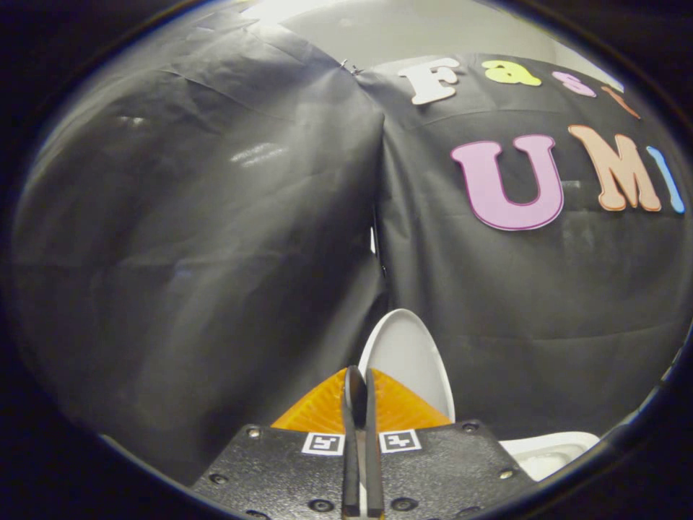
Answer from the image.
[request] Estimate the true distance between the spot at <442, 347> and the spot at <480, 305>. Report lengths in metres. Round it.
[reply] Approx. 0.17 m
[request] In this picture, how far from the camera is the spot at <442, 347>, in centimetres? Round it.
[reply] Approx. 56 cm
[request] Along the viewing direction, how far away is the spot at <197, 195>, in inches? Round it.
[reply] Approx. 10 in
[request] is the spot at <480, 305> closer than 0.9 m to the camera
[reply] Yes
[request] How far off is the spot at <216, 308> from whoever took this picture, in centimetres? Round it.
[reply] Approx. 24 cm
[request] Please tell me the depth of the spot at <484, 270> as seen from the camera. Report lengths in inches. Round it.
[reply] Approx. 21 in
